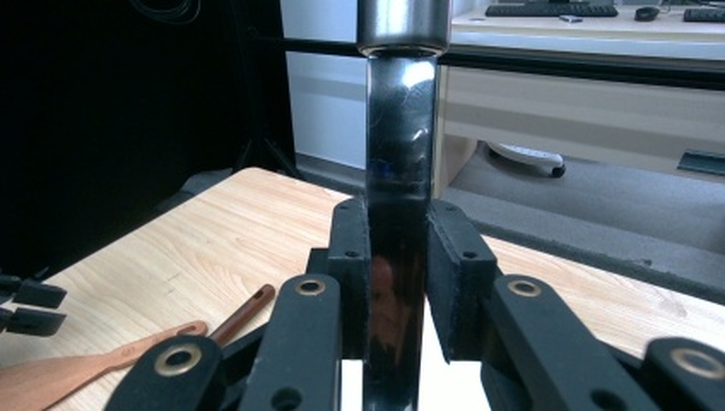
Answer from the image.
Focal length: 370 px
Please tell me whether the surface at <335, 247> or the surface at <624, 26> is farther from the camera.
surface at <624, 26>
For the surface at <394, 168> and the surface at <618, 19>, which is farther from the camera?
surface at <618, 19>
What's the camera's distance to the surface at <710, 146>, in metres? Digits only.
1.073
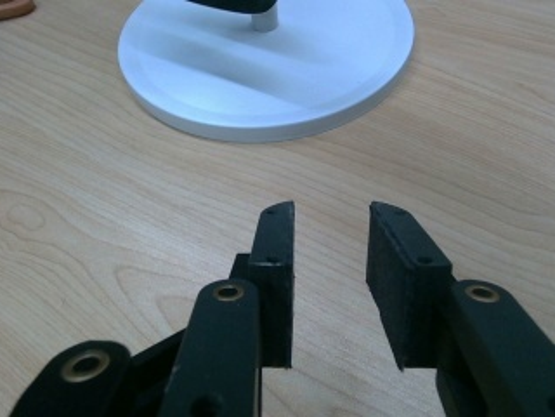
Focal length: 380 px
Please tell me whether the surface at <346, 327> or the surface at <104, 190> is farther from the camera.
surface at <104, 190>
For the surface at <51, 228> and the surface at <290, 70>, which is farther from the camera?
surface at <290, 70>
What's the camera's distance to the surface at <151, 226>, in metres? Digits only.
0.197
